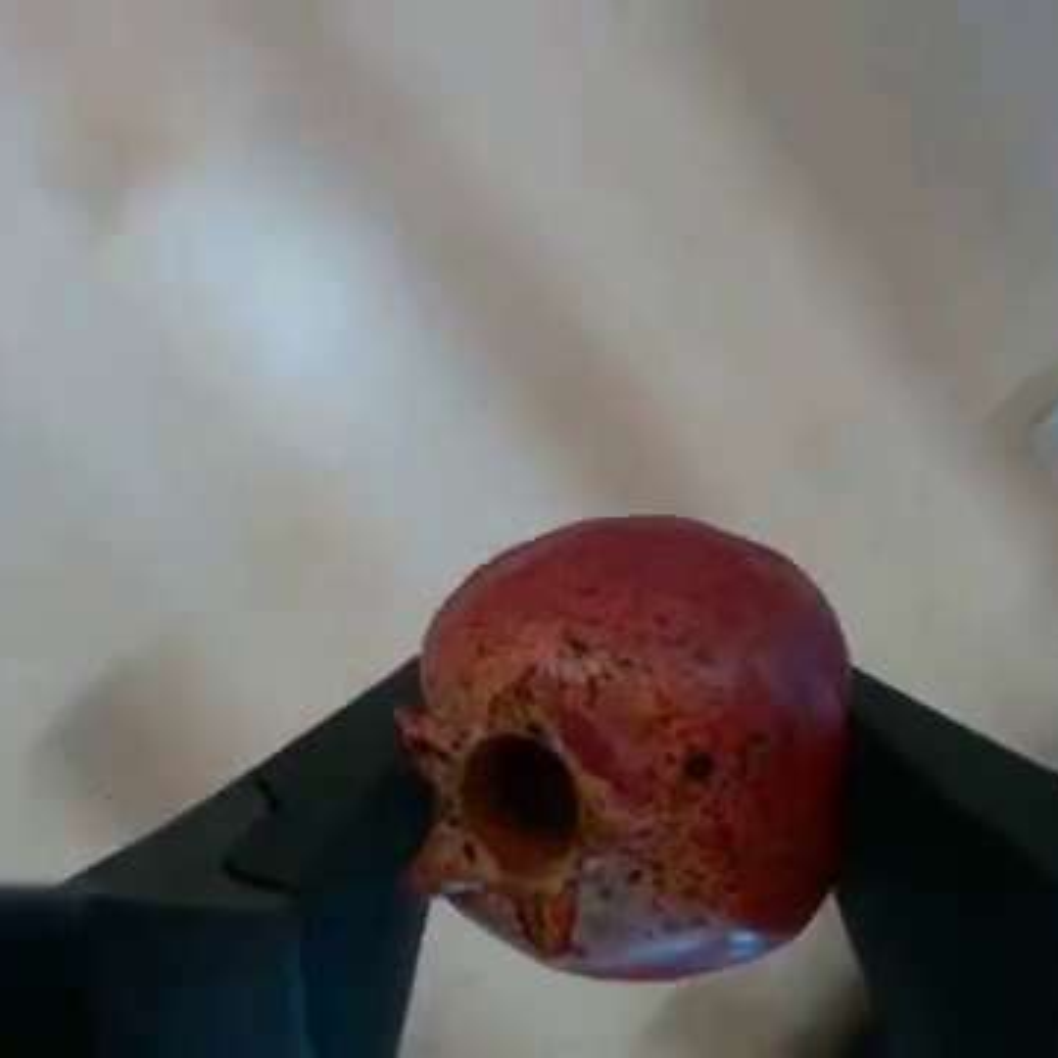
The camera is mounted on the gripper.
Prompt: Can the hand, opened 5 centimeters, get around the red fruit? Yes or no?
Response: Yes.

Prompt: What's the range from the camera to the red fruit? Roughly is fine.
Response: 8 centimeters.

